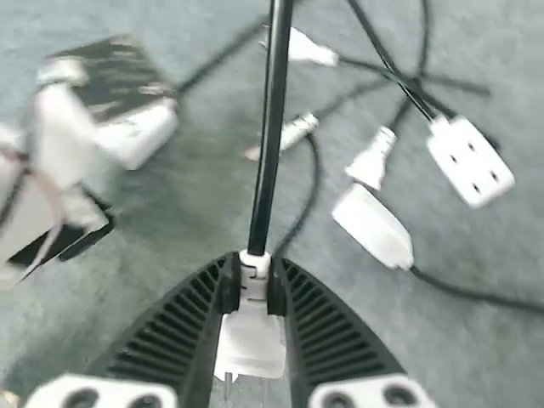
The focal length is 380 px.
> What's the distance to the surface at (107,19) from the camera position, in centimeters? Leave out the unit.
29.2
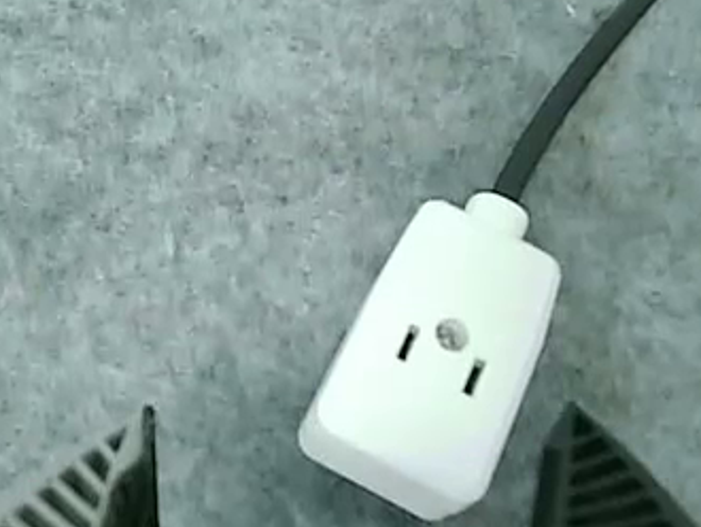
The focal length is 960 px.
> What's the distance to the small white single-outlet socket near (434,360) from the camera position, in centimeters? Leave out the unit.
15.6
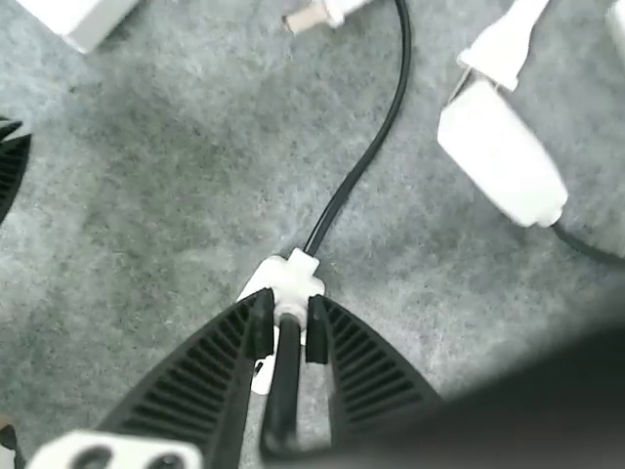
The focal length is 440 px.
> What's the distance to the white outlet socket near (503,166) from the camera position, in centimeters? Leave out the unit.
15.2
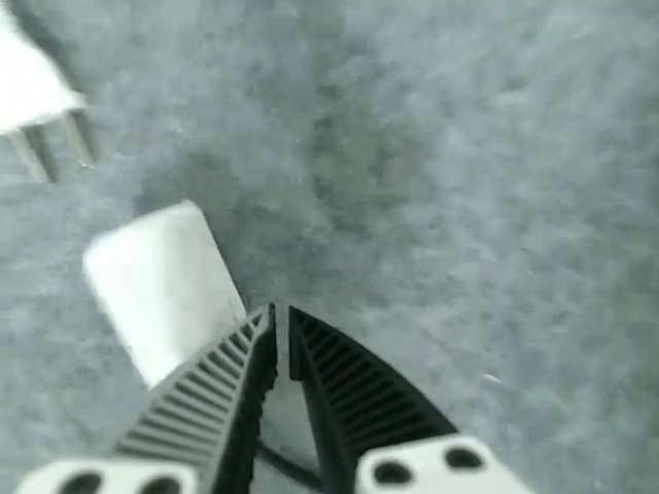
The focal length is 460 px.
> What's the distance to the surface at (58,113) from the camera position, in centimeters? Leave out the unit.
12.6
